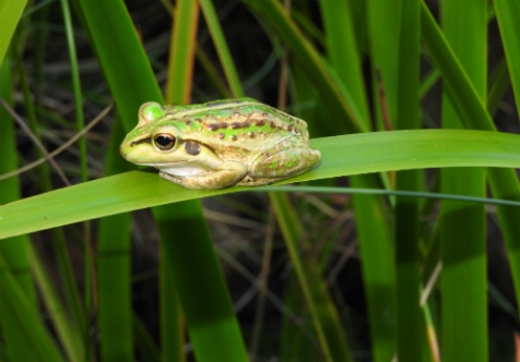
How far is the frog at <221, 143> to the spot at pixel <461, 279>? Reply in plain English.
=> Roughly 9.1cm.
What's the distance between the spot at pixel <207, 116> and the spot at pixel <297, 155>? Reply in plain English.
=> Roughly 3.3cm.
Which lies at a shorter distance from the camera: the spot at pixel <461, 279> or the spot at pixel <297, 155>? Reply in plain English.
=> The spot at pixel <297, 155>, by the look of it.
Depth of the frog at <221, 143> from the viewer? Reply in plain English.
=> I'd estimate 25.2cm.
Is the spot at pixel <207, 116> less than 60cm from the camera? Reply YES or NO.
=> YES
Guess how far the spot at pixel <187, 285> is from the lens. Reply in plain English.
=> Looks like 23.6cm.
